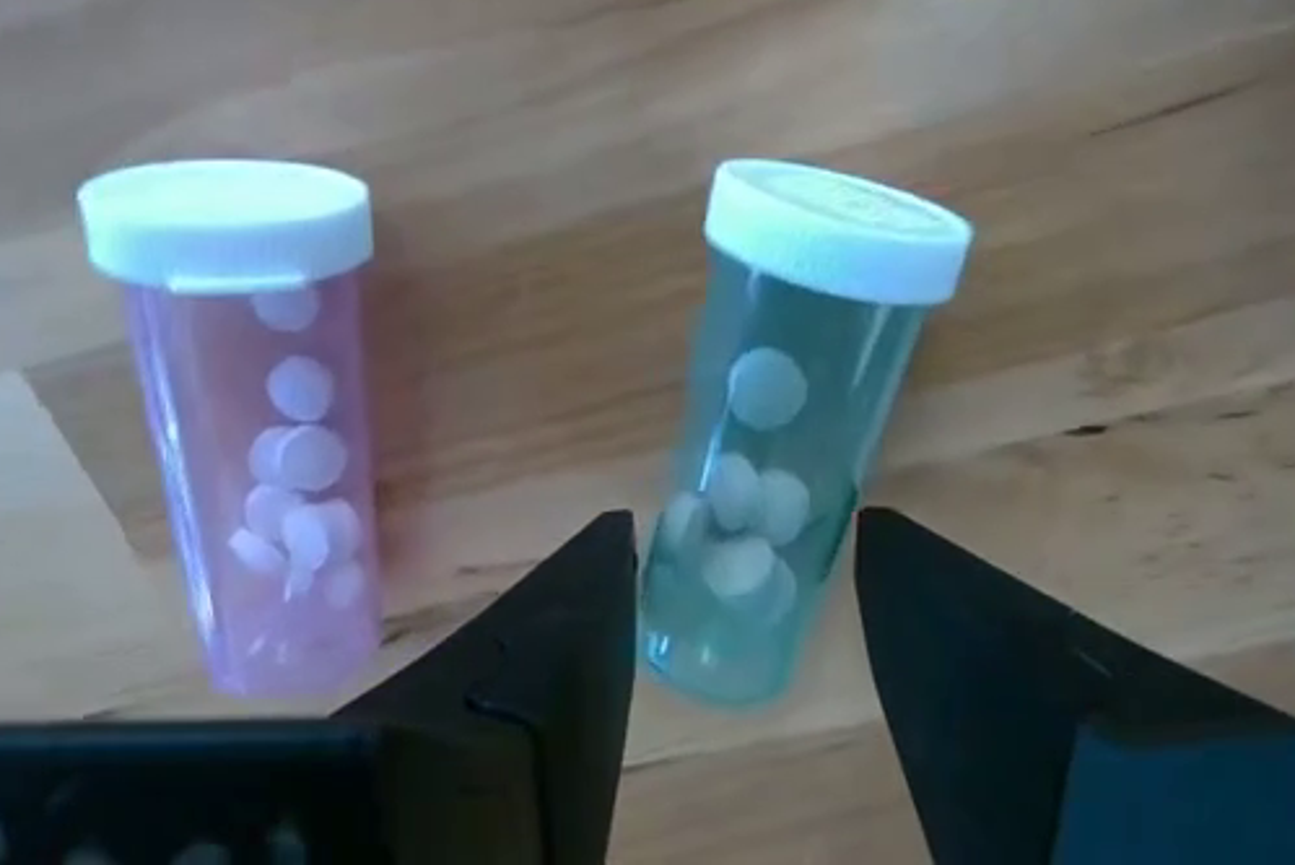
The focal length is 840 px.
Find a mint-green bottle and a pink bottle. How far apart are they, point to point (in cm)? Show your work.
Mint-green bottle: at (782, 437), depth ≈ 9.4 cm
Pink bottle: at (260, 424), depth ≈ 9.4 cm
Offset across the image ≈ 5.8 cm
Depth offset = 9.4 − 9.4 = 0.0 cm
Distance = √(offset across the image² + depth offset²) = √(5.8² + 0.0²) = 5.8 cm
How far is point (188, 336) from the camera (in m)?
0.08
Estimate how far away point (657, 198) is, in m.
0.10
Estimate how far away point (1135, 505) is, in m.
0.12
